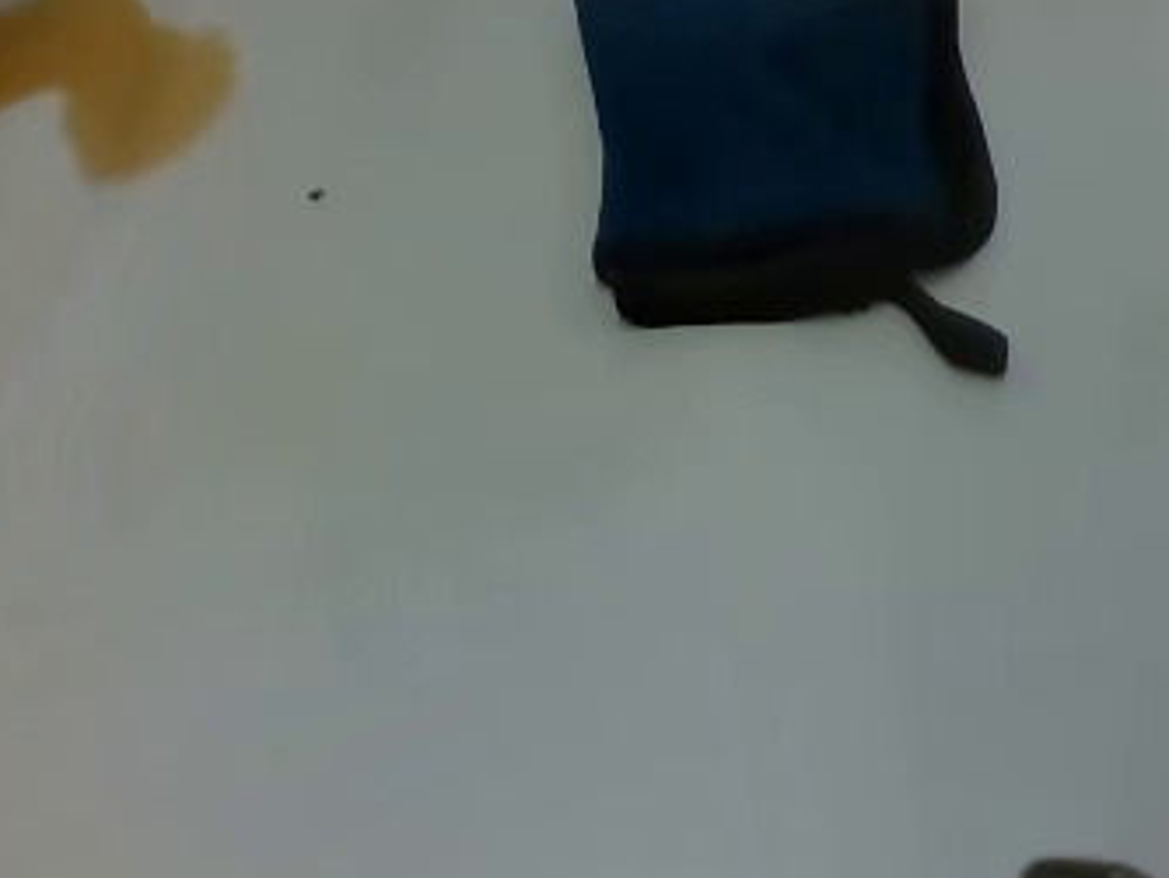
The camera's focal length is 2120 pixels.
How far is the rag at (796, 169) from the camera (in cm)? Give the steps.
Actual span ≈ 10.5 cm
Edge pixels: (604, 182), (988, 157)
Apparent span = sqrt((988 - 604)^2 + (182 - 157)^2) = 385 px
Distance from the camera = focal length * actual span / apparent span = 2120 * 10.5 / 385 = 57.8 cm
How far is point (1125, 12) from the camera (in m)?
0.618
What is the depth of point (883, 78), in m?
0.592
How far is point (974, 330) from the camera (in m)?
0.560
